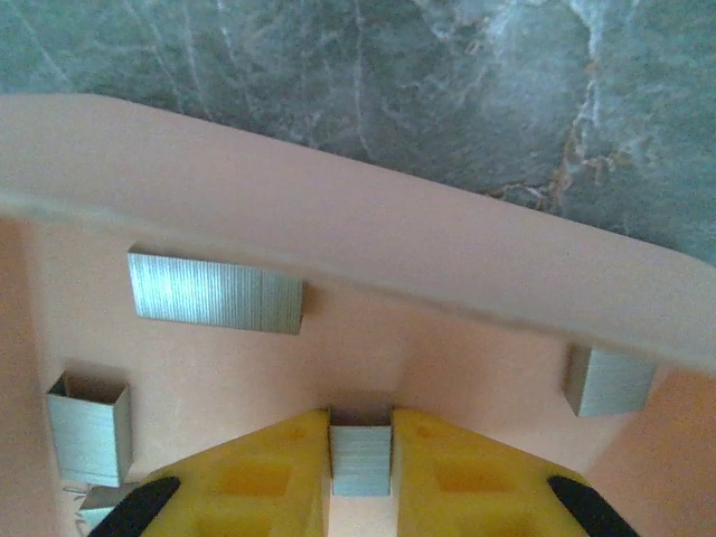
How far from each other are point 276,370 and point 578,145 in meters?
0.064

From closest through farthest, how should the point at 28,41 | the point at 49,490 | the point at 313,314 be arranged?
the point at 28,41 < the point at 313,314 < the point at 49,490

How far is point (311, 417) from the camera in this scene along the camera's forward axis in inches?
3.29

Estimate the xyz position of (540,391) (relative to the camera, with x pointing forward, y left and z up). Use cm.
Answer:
(8.6, -3.5, -2.5)

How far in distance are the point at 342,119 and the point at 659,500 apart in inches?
3.72

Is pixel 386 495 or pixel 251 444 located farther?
pixel 386 495

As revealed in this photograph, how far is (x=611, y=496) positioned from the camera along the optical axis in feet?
0.308

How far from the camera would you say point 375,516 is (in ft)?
0.362

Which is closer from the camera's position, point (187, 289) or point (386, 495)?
point (187, 289)

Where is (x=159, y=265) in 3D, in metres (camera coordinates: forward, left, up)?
(0.070, 0.032, 0.000)

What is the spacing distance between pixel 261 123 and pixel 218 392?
0.180 feet

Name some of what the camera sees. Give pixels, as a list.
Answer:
- salmon-pink tray (337, 214)

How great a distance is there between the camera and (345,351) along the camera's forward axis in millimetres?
81

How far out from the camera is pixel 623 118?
60 millimetres

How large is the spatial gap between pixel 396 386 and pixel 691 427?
0.055m

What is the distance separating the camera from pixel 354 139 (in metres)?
0.062

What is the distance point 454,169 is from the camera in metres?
0.064

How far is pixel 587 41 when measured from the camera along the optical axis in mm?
55
